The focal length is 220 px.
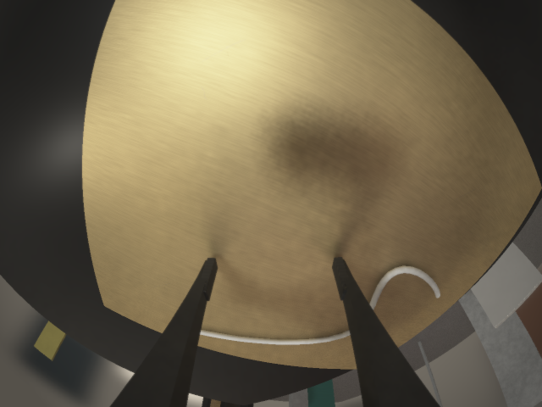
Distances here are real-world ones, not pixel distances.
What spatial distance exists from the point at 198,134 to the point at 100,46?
0.298ft

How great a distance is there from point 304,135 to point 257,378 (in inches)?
15.40

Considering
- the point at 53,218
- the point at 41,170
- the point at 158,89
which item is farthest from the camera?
the point at 53,218

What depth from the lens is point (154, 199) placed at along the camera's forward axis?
13.0 centimetres

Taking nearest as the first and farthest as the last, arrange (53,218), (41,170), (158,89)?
(158,89), (41,170), (53,218)

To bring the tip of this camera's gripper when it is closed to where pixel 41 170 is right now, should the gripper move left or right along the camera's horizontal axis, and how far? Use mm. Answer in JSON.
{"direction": "left", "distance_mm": 210}

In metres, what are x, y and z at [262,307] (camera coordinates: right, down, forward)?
(-0.008, 0.091, 0.180)

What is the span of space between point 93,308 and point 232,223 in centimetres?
28.5

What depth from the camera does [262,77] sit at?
0.095 metres

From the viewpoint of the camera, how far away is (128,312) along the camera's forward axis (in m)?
0.208

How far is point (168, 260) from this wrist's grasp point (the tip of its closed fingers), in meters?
0.083

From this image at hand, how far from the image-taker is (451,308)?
165.8 centimetres

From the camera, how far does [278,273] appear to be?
0.517 feet

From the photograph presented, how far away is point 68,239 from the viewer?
15.7 cm

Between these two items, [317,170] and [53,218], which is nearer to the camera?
[317,170]

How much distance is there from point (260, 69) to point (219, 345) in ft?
0.916

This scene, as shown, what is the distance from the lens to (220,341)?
221 mm

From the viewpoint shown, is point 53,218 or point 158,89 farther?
point 53,218

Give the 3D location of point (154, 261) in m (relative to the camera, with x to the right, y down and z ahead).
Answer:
(-0.094, 0.047, 0.158)

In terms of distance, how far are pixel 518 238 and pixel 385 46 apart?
9.053 ft

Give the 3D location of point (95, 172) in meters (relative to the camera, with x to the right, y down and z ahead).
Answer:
(-0.124, -0.022, 0.121)

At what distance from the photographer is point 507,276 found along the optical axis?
744 millimetres

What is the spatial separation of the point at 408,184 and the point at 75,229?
0.273m

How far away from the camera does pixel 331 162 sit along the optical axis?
0.116 metres

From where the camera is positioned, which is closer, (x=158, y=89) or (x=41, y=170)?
(x=158, y=89)

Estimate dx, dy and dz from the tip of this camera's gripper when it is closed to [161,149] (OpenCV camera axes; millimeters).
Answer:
(-66, -72, -32)
